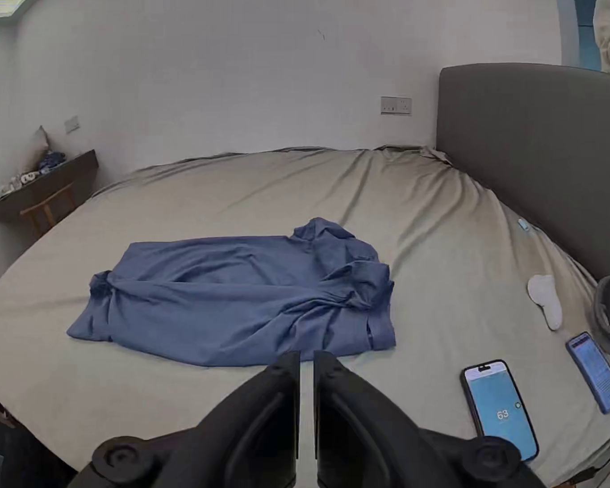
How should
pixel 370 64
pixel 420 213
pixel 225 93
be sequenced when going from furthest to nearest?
pixel 225 93, pixel 370 64, pixel 420 213

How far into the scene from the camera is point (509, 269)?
0.440 m

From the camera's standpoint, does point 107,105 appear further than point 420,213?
Yes

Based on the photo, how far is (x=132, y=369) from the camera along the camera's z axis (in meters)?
0.305

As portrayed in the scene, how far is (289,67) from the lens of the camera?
3.726ft

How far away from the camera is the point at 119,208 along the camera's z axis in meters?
0.889

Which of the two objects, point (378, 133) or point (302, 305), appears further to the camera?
point (378, 133)

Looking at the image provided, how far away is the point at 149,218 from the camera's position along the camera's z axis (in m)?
0.762

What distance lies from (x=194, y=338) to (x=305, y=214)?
0.441 metres

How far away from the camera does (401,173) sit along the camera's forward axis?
3.173 ft

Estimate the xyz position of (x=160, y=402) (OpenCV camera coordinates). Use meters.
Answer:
(-0.199, 0.215, 0.266)

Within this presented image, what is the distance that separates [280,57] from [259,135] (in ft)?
1.509

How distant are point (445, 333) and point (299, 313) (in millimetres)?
233

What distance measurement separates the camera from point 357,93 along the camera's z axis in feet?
3.930

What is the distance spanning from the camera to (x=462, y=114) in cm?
93.3

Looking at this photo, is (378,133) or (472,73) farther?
(378,133)

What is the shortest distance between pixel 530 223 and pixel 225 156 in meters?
1.480

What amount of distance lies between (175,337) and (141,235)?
458 millimetres

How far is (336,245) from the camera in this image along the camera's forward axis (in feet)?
1.562

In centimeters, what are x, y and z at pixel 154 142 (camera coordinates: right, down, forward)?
(-95.5, -65.1, 135.4)

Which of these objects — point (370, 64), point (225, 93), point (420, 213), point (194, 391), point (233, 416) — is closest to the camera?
point (233, 416)

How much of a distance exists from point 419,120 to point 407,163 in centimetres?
39.8

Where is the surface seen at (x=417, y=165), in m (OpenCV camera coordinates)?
(0.519, -0.365, 1.066)
